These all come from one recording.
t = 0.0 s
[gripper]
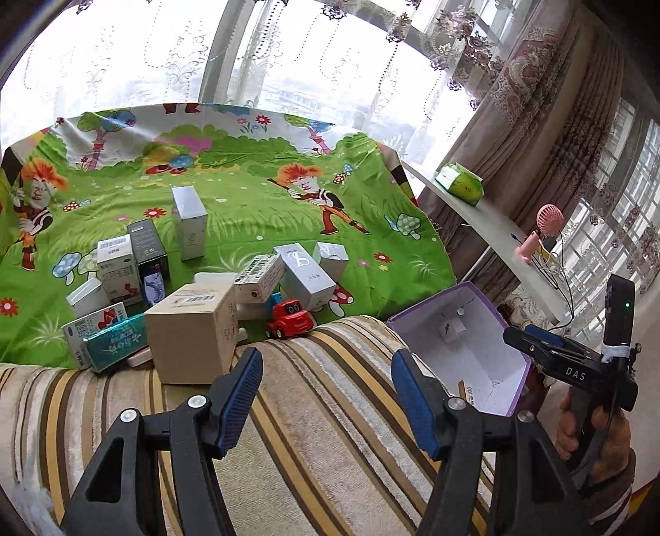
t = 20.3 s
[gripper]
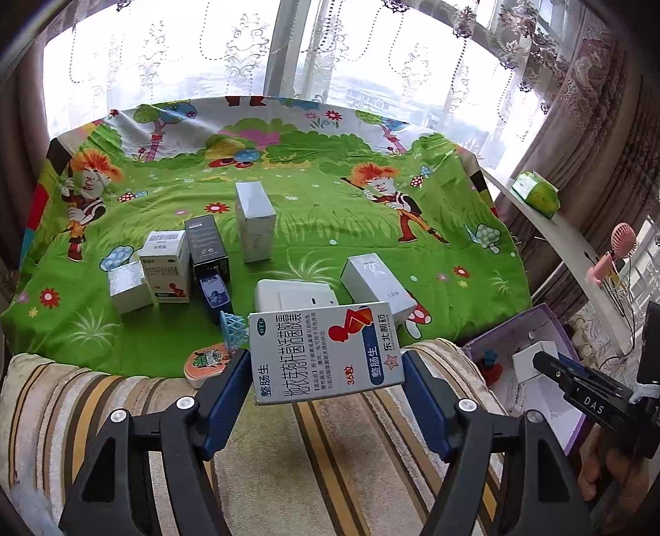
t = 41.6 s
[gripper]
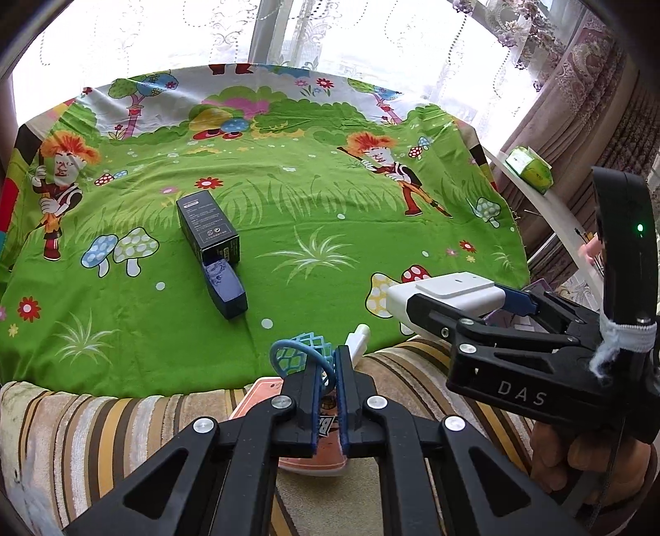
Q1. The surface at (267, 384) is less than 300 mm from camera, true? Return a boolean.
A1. True

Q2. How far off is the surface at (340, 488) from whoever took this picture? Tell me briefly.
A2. Around 92 mm.

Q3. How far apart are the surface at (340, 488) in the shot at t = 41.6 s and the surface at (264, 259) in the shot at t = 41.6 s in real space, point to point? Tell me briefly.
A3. I'd say 215 mm.

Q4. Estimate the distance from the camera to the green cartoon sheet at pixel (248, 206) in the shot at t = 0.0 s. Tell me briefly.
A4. Close to 425 mm.

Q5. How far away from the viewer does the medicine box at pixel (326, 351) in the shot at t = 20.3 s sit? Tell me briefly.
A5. Approximately 102 mm.

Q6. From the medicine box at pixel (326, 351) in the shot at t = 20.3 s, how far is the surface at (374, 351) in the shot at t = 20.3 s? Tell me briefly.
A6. That's roughly 21 mm.

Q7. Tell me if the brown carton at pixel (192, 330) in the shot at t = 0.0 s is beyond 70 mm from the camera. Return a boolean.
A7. True

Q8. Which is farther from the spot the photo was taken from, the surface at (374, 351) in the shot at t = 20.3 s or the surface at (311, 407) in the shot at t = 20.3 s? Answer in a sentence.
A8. The surface at (311, 407) in the shot at t = 20.3 s sits farther back.

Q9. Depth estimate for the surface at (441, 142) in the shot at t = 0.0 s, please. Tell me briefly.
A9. Depth: 876 mm.

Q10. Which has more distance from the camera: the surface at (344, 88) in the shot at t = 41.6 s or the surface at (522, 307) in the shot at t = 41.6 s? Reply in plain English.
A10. The surface at (344, 88) in the shot at t = 41.6 s, I'd say.

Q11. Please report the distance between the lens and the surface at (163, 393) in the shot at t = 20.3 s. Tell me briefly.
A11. Roughly 137 mm.

